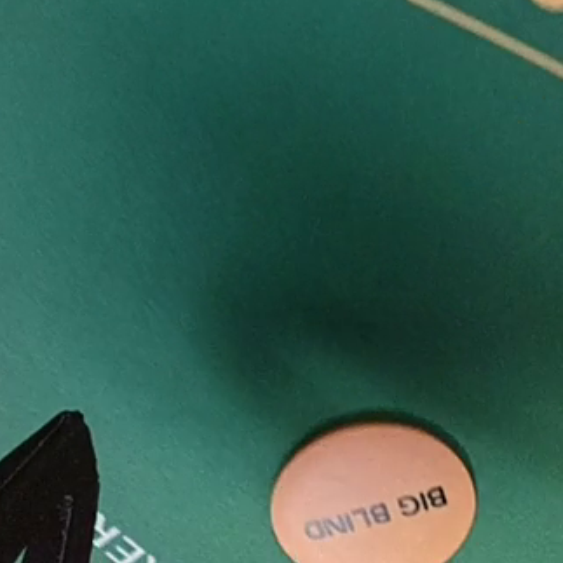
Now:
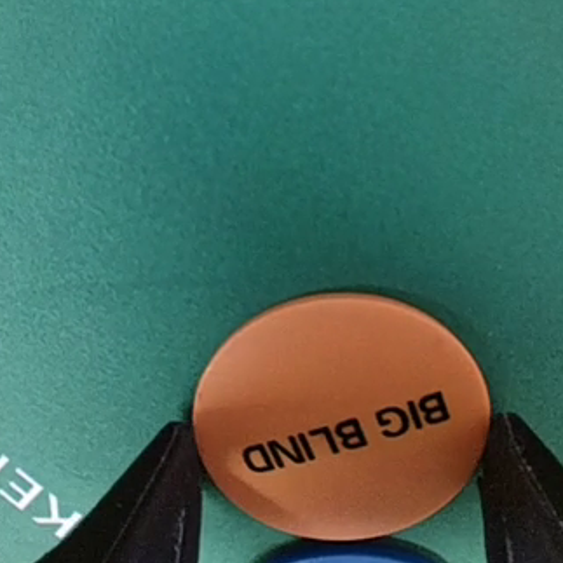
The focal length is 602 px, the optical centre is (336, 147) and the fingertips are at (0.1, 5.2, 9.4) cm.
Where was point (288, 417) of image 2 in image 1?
[335, 503]
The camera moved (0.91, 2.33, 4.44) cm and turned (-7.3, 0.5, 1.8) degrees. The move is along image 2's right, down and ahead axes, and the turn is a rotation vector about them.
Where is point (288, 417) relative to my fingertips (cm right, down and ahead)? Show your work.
In image 1: (335, 503)
Lens distortion: too large to triangulate
Depth by eye ≈ 8.9 cm
Right of the camera ≈ -0.8 cm
Down from the camera ≈ 4.3 cm
Offset = (right, down, depth) - fingertips = (-0.8, 4.3, 8.9) - (0.1, 5.2, 9.4) = (-0.9, -0.9, -0.5) cm
Is that point where the fingertips would close? maybe
